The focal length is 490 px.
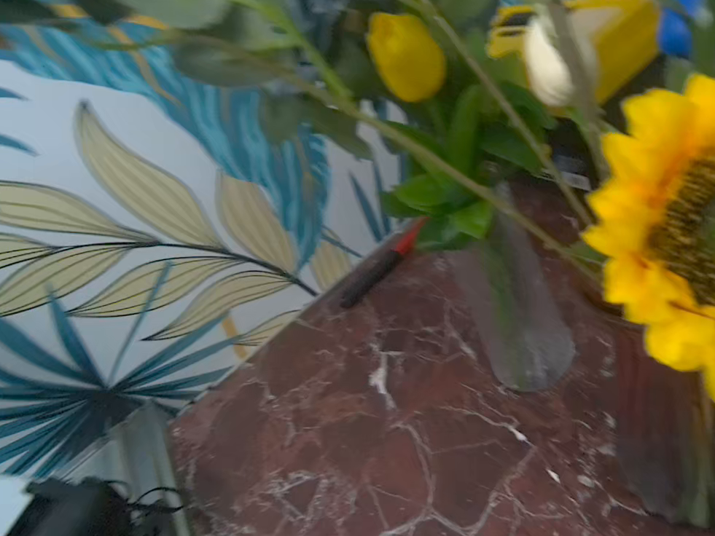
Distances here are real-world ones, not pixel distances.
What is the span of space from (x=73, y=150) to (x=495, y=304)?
547 mm

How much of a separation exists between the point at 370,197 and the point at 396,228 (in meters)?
0.074

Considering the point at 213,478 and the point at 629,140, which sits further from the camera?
the point at 213,478

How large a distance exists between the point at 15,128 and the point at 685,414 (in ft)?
2.389

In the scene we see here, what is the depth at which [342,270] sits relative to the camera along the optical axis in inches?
34.64

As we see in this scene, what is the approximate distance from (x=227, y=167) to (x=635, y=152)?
67.9 cm

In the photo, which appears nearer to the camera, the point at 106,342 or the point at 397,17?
the point at 397,17

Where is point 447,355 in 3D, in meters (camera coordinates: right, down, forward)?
(0.104, 0.094, 0.548)

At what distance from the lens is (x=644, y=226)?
14.4 centimetres

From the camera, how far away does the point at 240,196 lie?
2.558 ft

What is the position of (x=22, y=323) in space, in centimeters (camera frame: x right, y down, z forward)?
(-40.6, 7.2, 72.2)

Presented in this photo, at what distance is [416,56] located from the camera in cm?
27.1

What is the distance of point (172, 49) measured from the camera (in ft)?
0.611

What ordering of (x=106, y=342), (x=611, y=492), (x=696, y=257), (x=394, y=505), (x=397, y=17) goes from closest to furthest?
(x=696, y=257)
(x=397, y=17)
(x=611, y=492)
(x=394, y=505)
(x=106, y=342)

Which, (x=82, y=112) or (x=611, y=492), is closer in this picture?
(x=611, y=492)

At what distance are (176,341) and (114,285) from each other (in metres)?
0.110

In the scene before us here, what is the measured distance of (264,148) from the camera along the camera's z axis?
773mm

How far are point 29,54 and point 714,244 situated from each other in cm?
71.4

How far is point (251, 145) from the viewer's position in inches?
30.14

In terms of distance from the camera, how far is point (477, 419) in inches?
18.26

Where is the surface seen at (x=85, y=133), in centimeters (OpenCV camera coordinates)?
(-30.9, -14.2, 69.2)

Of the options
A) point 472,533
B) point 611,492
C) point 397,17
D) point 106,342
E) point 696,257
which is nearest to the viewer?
point 696,257

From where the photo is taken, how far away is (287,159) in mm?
790
